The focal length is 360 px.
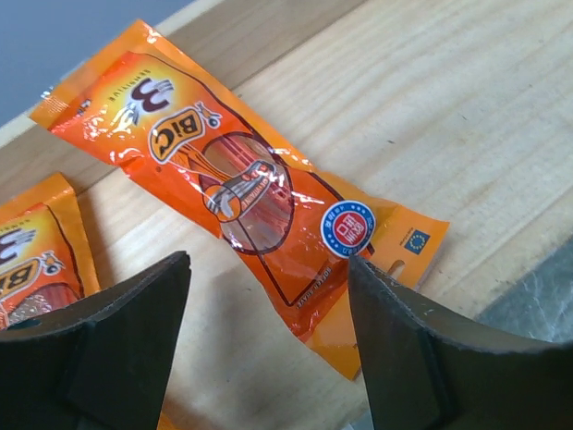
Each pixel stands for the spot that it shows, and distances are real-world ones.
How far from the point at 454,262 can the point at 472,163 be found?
2.01 inches

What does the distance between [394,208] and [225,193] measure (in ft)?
0.237

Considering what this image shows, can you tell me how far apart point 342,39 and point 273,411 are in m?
0.210

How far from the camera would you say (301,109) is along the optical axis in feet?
0.685

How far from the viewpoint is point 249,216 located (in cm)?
14.7

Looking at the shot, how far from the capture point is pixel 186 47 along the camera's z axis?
19.2 cm

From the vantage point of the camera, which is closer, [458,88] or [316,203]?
[316,203]

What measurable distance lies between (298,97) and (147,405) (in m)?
0.173

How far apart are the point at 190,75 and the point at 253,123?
38 millimetres

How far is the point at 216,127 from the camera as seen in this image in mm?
162

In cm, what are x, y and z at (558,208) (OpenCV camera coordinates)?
(11.5, -0.3, 15.3)

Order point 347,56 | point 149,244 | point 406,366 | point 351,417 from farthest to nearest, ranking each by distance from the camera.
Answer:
point 347,56, point 149,244, point 351,417, point 406,366

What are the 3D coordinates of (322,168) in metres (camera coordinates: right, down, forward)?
(0.018, -0.024, 0.188)

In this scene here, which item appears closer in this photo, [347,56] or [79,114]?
[79,114]

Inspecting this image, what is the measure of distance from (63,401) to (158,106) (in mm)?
123

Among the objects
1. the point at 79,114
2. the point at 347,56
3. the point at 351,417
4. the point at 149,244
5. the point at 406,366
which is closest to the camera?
the point at 406,366

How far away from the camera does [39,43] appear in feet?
1.021

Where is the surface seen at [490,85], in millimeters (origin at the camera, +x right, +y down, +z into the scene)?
(106, -67, 188)

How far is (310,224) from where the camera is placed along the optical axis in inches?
5.95

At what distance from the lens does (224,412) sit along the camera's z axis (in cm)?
14.5

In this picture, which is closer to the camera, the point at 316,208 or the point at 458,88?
the point at 316,208

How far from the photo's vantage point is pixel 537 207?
15.5cm

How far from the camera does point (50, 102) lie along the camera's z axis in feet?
0.537
